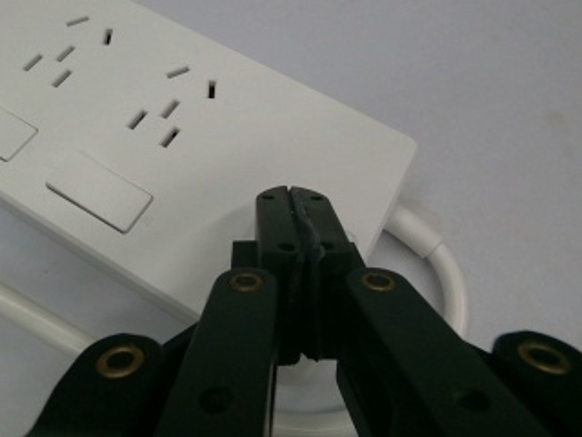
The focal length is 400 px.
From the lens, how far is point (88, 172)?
112 mm

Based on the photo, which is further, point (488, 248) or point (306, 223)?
point (488, 248)

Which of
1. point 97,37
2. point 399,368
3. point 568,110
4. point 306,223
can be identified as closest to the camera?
point 399,368

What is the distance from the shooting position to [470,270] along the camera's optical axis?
14.1cm

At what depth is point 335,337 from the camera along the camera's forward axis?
81mm

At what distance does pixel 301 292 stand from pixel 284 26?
0.138 m

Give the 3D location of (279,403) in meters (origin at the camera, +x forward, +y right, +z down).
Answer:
(0.115, -0.004, 0.054)

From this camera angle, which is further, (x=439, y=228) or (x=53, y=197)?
(x=439, y=228)

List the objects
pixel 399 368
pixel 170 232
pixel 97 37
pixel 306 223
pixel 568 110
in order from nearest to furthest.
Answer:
1. pixel 399 368
2. pixel 306 223
3. pixel 170 232
4. pixel 97 37
5. pixel 568 110

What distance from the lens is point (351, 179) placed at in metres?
0.122

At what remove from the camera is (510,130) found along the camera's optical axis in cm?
16.8

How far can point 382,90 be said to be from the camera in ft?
0.552

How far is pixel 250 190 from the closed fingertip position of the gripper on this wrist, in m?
0.021

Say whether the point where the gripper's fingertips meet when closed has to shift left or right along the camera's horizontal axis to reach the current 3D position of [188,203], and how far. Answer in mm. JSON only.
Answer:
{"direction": "left", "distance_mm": 31}

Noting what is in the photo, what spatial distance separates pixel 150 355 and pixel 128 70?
107mm

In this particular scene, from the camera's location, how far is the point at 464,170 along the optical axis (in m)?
0.157

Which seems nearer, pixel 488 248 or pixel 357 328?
pixel 357 328

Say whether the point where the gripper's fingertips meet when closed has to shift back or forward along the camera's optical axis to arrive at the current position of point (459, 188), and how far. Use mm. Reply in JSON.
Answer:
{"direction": "forward", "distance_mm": 40}

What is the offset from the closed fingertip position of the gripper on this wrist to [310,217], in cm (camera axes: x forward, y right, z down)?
(-2.4, 0.3, -0.8)

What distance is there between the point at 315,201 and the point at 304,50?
10.3cm

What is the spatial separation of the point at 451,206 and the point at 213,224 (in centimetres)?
9.0

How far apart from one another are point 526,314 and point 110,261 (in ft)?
0.439

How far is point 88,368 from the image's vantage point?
56mm

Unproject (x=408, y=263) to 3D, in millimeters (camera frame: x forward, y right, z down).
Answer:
(139, 40, 15)

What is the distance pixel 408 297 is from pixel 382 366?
0.048ft

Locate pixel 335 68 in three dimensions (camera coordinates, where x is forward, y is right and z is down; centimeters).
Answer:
(17.0, 1.9, -6.4)

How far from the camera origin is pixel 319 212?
0.301 ft
